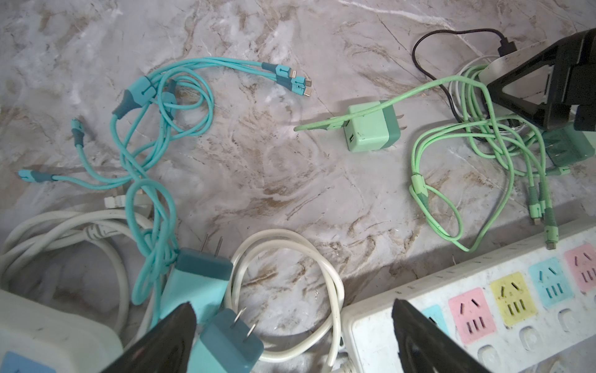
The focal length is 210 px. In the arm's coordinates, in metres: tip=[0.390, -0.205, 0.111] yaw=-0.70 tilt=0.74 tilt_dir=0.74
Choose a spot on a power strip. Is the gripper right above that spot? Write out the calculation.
Power strip: pixel (512, 303)
Going straight down, the gripper lands at: (282, 282)
Gap right in the image ≈ 0.192 m
Gap up in the image ≈ -0.016 m
Image right, in the arm's axes = (cos(yaw), sin(yaw)) = (cos(-0.70), sin(-0.70)) = (0.765, -0.644)
Image up, in the arm's axes = (-sin(yaw), cos(yaw)) = (0.644, 0.765)
Move = gap right · image right + gap up · image up = 0.192 · (0.765, -0.644) + (-0.016) · (0.644, 0.765) = (0.137, -0.136) m
New position = tip + move = (0.390, -0.205) + (0.137, -0.136) = (0.527, -0.341) m
Length of the move = √(0.137² + (-0.136)²) = 0.193 m
Lined up (within 0.02 m)? 0.193 ≥ 0.02, so no
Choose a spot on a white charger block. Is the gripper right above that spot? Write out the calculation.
White charger block: pixel (50, 341)
Going straight down, the gripper lands at: (282, 282)
Gap right in the image ≈ -0.132 m
Gap up in the image ≈ -0.019 m
Image right, in the arm's axes = (cos(yaw), sin(yaw)) = (cos(-0.70), sin(-0.70)) = (0.765, -0.644)
Image up, in the arm's axes = (-sin(yaw), cos(yaw)) = (0.644, 0.765)
Move = gap right · image right + gap up · image up = -0.132 · (0.765, -0.644) + (-0.019) · (0.644, 0.765) = (-0.113, 0.070) m
New position = tip + move = (0.390, -0.205) + (-0.113, 0.070) = (0.277, -0.135) m
Length of the move = √((-0.113)² + 0.070²) = 0.133 m
Lined up (within 0.02 m)? 0.133 ≥ 0.02, so no
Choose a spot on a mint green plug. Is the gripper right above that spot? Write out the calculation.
Mint green plug: pixel (371, 131)
Going straight down, the gripper lands at: (282, 282)
Gap right in the image ≈ 0.083 m
Gap up in the image ≈ 0.128 m
Image right, in the arm's axes = (cos(yaw), sin(yaw)) = (cos(-0.70), sin(-0.70)) = (0.765, -0.644)
Image up, in the arm's axes = (-sin(yaw), cos(yaw)) = (0.644, 0.765)
Move = gap right · image right + gap up · image up = 0.083 · (0.765, -0.644) + 0.128 · (0.644, 0.765) = (0.146, 0.044) m
New position = tip + move = (0.390, -0.205) + (0.146, 0.044) = (0.536, -0.161) m
Length of the move = √(0.146² + 0.044²) = 0.152 m
Lined up (within 0.02 m)? 0.152 ≥ 0.02, so no
